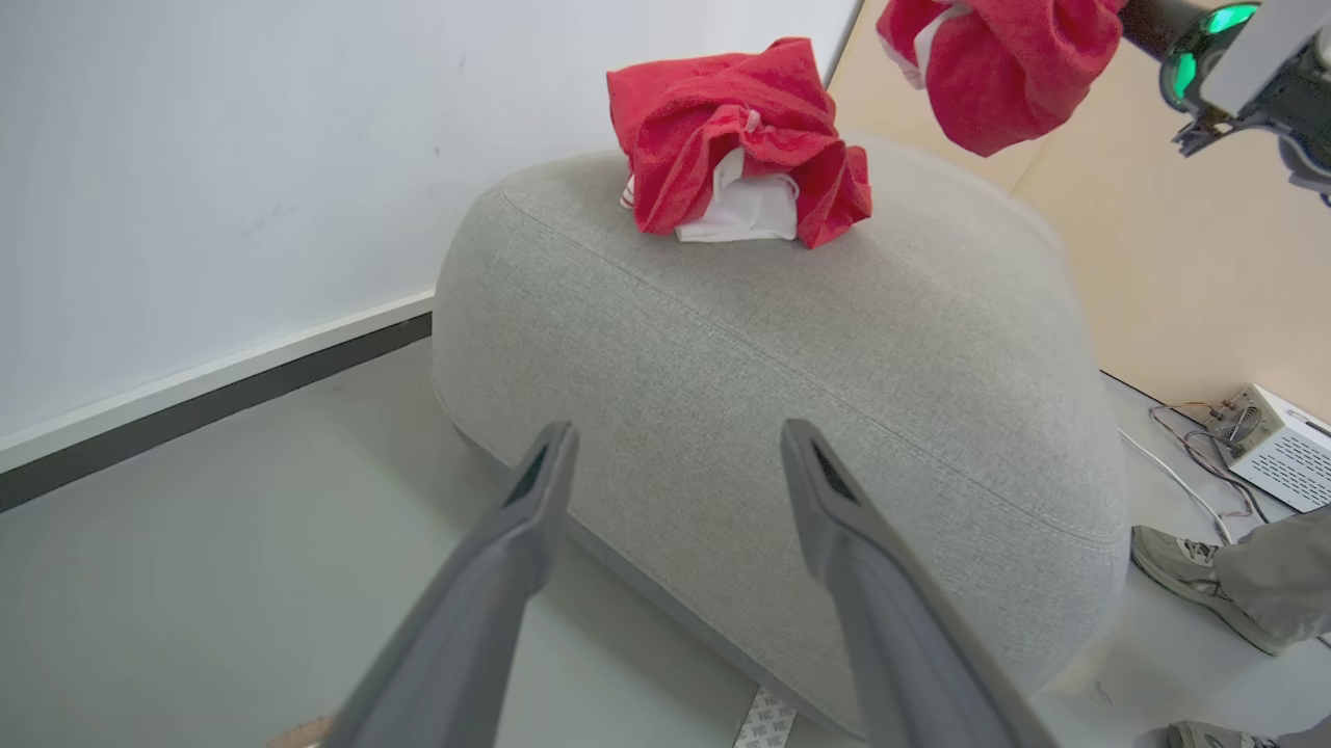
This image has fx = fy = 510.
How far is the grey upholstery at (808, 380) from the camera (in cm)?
35.2
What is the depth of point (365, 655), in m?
0.411
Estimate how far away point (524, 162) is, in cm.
69.8
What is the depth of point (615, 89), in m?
0.352
